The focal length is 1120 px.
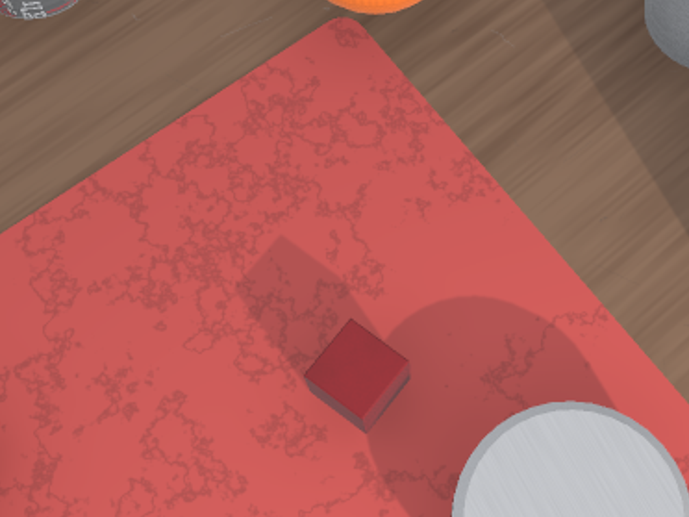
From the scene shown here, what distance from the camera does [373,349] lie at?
41.1 centimetres

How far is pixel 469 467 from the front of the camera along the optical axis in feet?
1.275

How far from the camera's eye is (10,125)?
48.5 cm

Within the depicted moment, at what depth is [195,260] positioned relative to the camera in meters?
0.458

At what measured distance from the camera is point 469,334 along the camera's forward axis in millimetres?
439

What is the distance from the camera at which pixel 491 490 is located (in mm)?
383

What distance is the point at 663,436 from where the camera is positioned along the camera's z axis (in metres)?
0.419

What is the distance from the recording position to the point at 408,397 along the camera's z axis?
1.418 feet

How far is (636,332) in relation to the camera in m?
0.435
